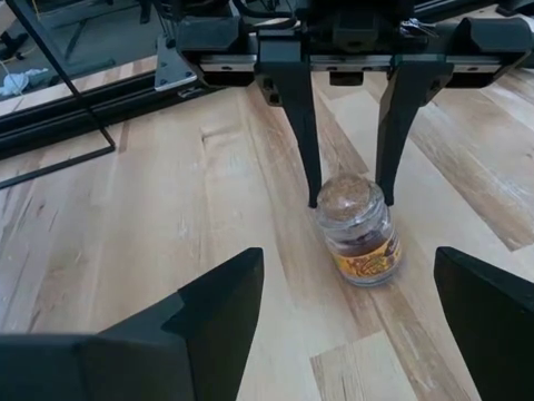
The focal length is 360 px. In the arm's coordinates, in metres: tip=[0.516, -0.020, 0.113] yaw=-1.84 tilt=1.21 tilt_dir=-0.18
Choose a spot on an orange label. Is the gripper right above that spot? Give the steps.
Orange label: pixel (367, 265)
Where the gripper would land: (389, 397)
Offset right in the picture ≈ -0.001 m
Offset up in the picture ≈ 0.061 m
Picture right, in the arm's axes = (cos(yaw), sin(yaw)) = (cos(-1.84), sin(-1.84)) = (-0.266, -0.964)
Picture up, in the arm's axes = (-sin(yaw), cos(yaw)) = (0.964, -0.266)
Move = offset right · picture right + offset up · picture up = -0.001 · (-0.266, -0.964) + 0.061 · (0.964, -0.266) = (0.059, -0.015) m
New position = tip + move = (0.516, -0.020) + (0.059, -0.015) = (0.575, -0.035) m
Distance to move = √(0.059² + (-0.015)²) = 0.061 m
Lined up (within 0.02 m)? 0.061 ≥ 0.02, so no
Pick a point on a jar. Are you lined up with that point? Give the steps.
Jar: pixel (353, 216)
Where the gripper would land: (389, 397)
Offset right in the picture ≈ -0.005 m
Offset up in the picture ≈ 0.069 m
Picture right, in the arm's axes = (cos(yaw), sin(yaw)) = (cos(-1.84), sin(-1.84)) = (-0.266, -0.964)
Picture up, in the arm's axes = (-sin(yaw), cos(yaw)) = (0.964, -0.266)
Move = offset right · picture right + offset up · picture up = -0.005 · (-0.266, -0.964) + 0.069 · (0.964, -0.266) = (0.068, -0.014) m
New position = tip + move = (0.516, -0.020) + (0.068, -0.014) = (0.584, -0.034) m
Distance to move = √(0.068² + (-0.014)²) = 0.069 m
Lined up (within 0.02 m)? 0.069 ≥ 0.02, so no
